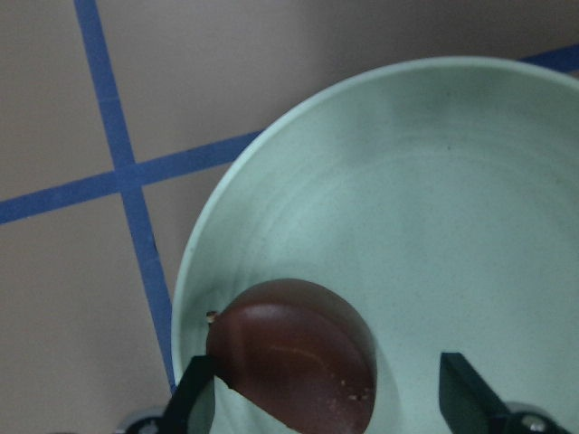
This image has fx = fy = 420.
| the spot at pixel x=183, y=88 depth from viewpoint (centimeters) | 17.7 |
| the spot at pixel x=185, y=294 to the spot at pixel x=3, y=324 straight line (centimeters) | 10.0 |
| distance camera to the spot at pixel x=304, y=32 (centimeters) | 17.1 |
